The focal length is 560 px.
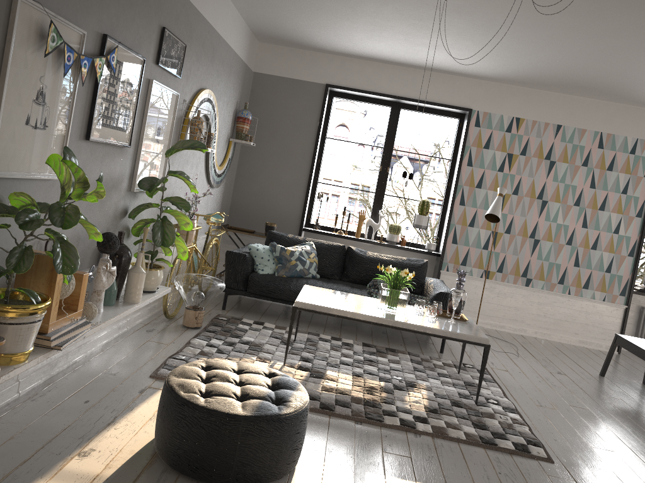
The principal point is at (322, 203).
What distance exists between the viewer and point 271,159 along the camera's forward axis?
7.05 metres

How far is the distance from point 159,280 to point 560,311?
505 cm

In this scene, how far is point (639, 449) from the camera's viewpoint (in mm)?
3799

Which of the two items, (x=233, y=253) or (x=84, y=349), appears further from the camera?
(x=233, y=253)

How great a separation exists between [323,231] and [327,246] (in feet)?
3.87

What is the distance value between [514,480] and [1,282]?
282cm

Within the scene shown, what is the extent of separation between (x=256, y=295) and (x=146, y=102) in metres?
2.26

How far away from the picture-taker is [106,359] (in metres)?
3.65

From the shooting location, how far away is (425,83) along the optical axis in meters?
6.90

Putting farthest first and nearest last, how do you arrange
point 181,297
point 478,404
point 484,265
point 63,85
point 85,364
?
1. point 484,265
2. point 181,297
3. point 478,404
4. point 85,364
5. point 63,85

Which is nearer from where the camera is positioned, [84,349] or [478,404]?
[84,349]

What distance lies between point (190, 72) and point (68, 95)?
6.36 feet

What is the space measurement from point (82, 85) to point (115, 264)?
1.18m

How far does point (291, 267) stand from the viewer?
5.57 metres

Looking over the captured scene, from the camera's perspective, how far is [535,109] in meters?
6.82

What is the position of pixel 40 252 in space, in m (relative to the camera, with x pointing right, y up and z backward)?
(-1.34, -0.23, -2.65)

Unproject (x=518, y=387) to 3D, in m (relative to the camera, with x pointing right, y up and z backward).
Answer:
(1.64, -1.55, -4.68)

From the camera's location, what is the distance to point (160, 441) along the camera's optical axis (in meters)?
2.55

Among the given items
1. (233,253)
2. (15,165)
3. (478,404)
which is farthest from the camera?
(233,253)

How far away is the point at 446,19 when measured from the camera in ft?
16.0

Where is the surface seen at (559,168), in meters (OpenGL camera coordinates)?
(2.89, 0.42, -6.82)

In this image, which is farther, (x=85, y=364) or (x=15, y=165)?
(x=85, y=364)

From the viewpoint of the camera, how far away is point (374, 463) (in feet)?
9.57
